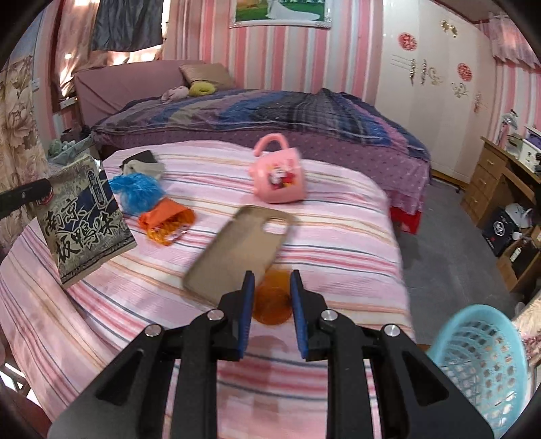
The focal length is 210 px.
**Depth of the spot at pixel 167,334 from the viewer?**
6.2 cm

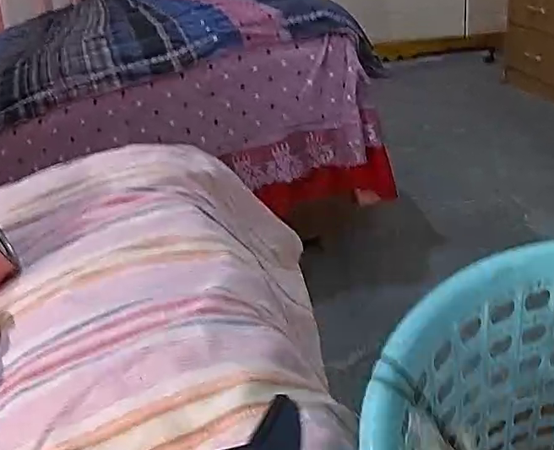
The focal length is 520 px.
**Depth of the spot at pixel 352,364 from the viewer?**
84.9 cm

